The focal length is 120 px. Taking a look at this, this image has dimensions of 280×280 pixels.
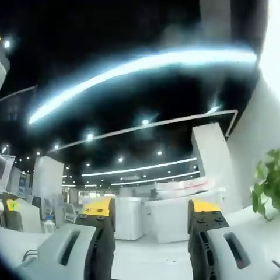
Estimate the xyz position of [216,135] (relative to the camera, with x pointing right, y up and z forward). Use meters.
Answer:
(1.816, 0.108, 2.540)

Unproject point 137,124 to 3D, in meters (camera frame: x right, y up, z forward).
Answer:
(-0.084, 0.393, 3.141)

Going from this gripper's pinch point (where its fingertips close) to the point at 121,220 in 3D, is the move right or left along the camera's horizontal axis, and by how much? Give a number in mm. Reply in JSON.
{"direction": "left", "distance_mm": 145}

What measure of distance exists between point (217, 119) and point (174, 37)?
7.690 ft

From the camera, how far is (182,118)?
8.873 feet

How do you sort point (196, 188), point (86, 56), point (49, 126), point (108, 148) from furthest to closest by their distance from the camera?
point (108, 148) > point (49, 126) > point (86, 56) > point (196, 188)

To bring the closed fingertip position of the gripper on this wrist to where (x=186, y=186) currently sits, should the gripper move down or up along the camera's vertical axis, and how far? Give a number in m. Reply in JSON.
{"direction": "down", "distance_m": 0.189}

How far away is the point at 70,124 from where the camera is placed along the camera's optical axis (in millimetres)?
3038

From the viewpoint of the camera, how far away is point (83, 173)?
5334 mm

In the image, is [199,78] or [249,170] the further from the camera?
[249,170]

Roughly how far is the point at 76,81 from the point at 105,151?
2685mm

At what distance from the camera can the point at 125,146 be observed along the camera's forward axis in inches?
154.74

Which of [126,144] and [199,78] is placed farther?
[126,144]

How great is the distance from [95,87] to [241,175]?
4378 millimetres

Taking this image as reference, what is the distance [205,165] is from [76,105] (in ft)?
10.450

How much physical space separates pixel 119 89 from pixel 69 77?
1050 mm

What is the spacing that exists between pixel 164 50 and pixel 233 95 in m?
1.804

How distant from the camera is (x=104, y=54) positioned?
1.590 meters

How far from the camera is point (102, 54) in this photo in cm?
157.2

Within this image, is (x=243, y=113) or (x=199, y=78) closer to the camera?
(x=199, y=78)

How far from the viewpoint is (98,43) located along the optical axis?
4.634 ft

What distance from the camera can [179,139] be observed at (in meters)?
3.616

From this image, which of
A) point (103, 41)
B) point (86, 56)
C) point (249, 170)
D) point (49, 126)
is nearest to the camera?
point (103, 41)

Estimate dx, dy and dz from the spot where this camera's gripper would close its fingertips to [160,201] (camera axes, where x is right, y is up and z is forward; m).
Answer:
(0.065, -0.234, 0.405)

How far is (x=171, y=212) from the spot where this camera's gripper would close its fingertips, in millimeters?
487

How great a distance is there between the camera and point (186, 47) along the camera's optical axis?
1.440 metres

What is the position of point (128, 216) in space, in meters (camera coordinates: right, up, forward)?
(-0.078, -0.422, 0.595)
